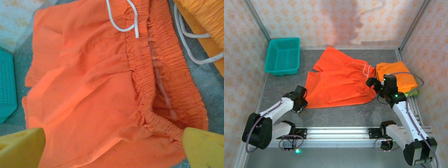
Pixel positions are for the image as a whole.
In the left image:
Should the jaws be shifted right to match up with the white drawstring at <136, 31>? yes
I'd like to know the vertical offset, gripper frame, from my fingers' line to the white drawstring at <136, 31>. 1.9in up
how far forward along the approach axis is the white drawstring at <136, 31> relative to the finger tips 7.6in
